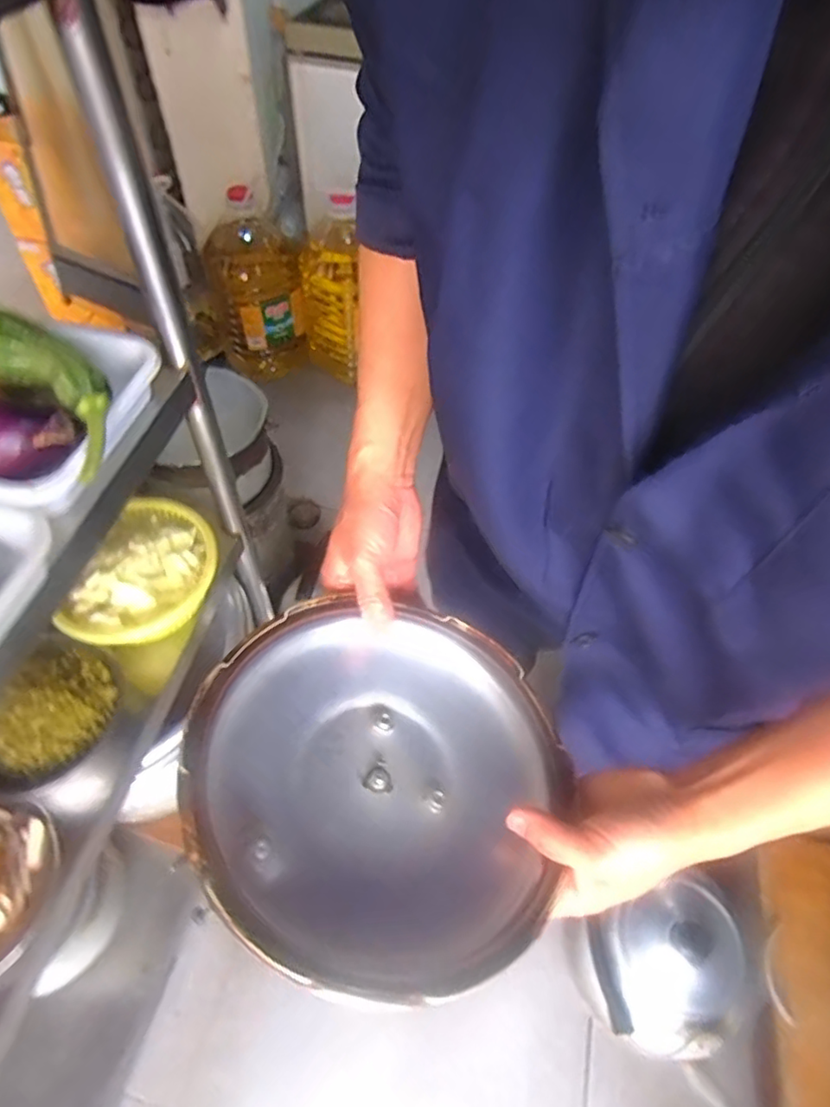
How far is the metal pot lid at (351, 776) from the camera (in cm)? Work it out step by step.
Edge pixels: (346, 598), (348, 999)
True span ≈ 28.0 cm
Span in pixels = √((348 - 346)² + (999 - 598)²) = 401 px
Focal length ≈ 620 px
Depth = focal length · true span / span in pixels = 620 · 28.0 / 401 = 43.3 cm
